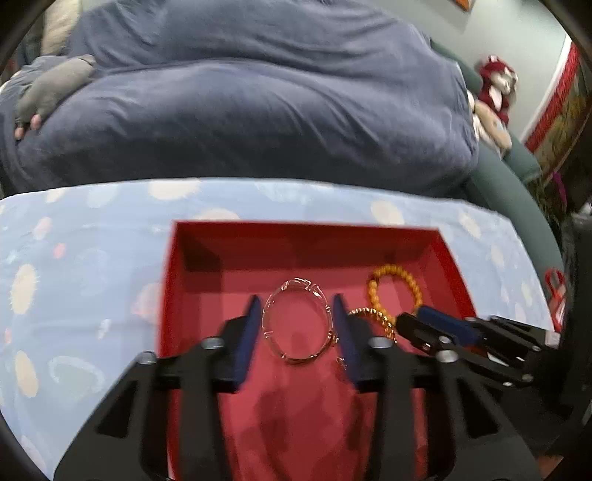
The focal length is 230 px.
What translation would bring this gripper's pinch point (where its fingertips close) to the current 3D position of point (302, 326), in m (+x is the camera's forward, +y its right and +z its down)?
(0.036, 0.005, 0.031)

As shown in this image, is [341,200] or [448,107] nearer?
[341,200]

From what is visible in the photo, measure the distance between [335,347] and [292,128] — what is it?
1.896ft

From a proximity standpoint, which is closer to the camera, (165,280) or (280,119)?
(165,280)

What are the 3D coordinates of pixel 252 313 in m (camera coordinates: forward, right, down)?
(0.106, -0.021, 0.036)

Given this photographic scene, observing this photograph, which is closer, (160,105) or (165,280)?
(165,280)

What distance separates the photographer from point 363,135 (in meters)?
0.641

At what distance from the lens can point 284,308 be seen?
0.172 m

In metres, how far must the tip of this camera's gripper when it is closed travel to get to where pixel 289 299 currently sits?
0.049

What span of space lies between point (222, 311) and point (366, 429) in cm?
14.7

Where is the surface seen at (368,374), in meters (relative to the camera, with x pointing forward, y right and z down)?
(0.067, 0.026, 0.047)

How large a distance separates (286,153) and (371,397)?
2.053 ft

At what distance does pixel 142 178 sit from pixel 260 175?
14.78 inches

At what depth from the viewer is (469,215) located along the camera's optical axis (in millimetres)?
332

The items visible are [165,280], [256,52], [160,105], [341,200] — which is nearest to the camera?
[165,280]

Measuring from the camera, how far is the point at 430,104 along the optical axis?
0.790 metres

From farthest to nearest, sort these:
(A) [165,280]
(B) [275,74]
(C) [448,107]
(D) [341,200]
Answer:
(C) [448,107]
(B) [275,74]
(D) [341,200]
(A) [165,280]

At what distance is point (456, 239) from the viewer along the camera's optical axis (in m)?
0.277

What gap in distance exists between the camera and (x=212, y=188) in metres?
0.229

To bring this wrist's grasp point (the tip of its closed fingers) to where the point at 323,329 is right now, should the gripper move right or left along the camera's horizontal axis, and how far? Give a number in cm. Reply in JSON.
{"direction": "right", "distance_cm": 2.2}

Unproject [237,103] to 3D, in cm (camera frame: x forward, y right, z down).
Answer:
(51.8, -15.6, -36.7)

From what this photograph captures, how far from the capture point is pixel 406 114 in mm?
697

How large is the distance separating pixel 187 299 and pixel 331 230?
12.2 cm

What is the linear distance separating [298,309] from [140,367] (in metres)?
0.129

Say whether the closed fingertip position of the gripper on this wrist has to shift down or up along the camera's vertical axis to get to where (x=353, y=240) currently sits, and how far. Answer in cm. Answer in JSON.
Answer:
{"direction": "up", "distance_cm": 3.5}

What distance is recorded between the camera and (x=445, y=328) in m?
0.131

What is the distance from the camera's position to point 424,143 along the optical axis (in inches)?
27.58
